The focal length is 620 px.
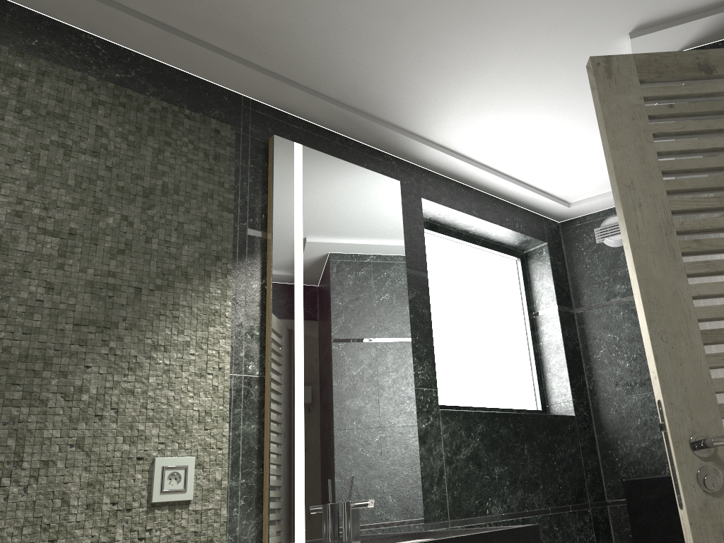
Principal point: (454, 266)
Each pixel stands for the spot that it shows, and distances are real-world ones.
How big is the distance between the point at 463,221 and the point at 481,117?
72 centimetres

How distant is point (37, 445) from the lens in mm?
1681

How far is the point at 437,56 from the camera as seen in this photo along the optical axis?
250 cm

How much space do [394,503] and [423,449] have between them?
30cm

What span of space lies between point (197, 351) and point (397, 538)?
1024 millimetres

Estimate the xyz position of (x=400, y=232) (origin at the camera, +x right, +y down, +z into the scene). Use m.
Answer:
(-0.25, -0.16, 2.90)

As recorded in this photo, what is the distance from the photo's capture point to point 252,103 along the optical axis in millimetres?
2581

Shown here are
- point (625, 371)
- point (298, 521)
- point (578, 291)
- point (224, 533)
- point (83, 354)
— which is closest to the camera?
point (83, 354)

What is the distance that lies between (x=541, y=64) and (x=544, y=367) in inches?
72.4

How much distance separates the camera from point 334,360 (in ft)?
7.89

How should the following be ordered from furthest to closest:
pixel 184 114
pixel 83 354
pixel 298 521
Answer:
pixel 184 114 > pixel 298 521 > pixel 83 354

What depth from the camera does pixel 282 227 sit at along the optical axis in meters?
2.43

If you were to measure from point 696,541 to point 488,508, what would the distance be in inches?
57.4

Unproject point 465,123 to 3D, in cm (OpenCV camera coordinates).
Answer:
(5, -69, 296)

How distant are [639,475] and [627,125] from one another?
225cm

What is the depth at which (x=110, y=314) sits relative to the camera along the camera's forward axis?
6.30 feet

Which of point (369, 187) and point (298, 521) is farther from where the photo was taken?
point (369, 187)

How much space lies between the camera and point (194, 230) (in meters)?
2.21

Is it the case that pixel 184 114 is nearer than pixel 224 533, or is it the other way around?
pixel 224 533

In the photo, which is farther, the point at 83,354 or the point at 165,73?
the point at 165,73

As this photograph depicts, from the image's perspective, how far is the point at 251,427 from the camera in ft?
6.99

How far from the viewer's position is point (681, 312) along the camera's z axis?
168 cm

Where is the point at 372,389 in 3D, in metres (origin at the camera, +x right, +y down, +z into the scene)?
(-0.33, 0.50, 2.49)
